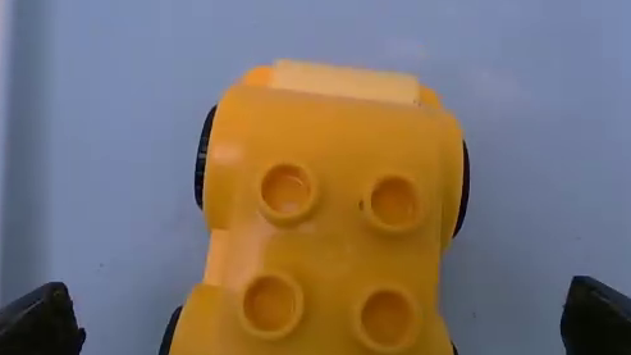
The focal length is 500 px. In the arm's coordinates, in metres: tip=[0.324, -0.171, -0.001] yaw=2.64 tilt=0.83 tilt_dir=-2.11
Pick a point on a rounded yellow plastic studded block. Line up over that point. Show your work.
Rounded yellow plastic studded block: at (330, 192)
Where the gripper would land: (320, 309)
Gap right in the picture ~ 0.001 m
Gap up in the picture ~ 0.017 m
Picture right, in the arm's axes = (cos(yaw), sin(yaw)) = (cos(2.64), sin(2.64)) = (-0.877, 0.481)
Picture up, in the arm's axes = (-sin(yaw), cos(yaw)) = (-0.481, -0.877)
Move = gap right * picture right + gap up * picture up = 0.001 * (-0.877, 0.481) + 0.017 * (-0.481, -0.877) = (-0.009, -0.014) m
Goal = tip + move = (0.324, -0.171) + (-0.009, -0.014) = (0.315, -0.185) m
Distance to move = sqrt((-0.009)**2 + (-0.014)**2) = 0.017 m
Lined up before the move (within 0.02 m)? 0.017 < 0.02, so yes
